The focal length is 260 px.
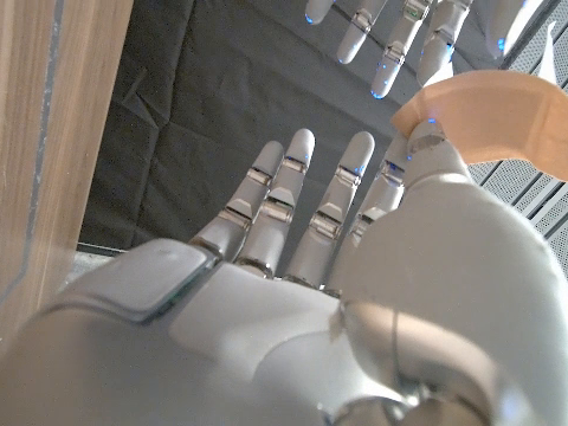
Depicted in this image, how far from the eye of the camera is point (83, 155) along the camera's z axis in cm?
54.2

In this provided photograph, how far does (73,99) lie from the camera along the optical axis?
0.42 m

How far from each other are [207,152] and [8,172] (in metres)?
0.42

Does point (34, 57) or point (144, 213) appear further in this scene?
point (144, 213)

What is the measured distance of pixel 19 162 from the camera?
1.121ft

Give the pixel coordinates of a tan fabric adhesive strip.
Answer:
(499, 118)

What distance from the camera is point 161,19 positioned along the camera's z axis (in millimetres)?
576

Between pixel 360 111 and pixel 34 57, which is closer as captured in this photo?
pixel 34 57

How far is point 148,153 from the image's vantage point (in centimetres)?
70.2

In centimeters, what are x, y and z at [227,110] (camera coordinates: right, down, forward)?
(-13.3, -23.1, 67.5)

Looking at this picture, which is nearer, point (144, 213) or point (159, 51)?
point (159, 51)

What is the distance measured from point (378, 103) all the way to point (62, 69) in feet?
2.12

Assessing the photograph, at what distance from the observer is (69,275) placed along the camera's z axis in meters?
0.74

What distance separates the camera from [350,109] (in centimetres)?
71.1

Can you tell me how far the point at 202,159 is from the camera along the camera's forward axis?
0.73 m

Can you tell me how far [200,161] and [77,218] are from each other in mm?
286

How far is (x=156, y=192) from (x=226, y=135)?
9.40 inches

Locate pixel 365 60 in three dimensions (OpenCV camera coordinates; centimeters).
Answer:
(20.7, -35.4, 65.4)
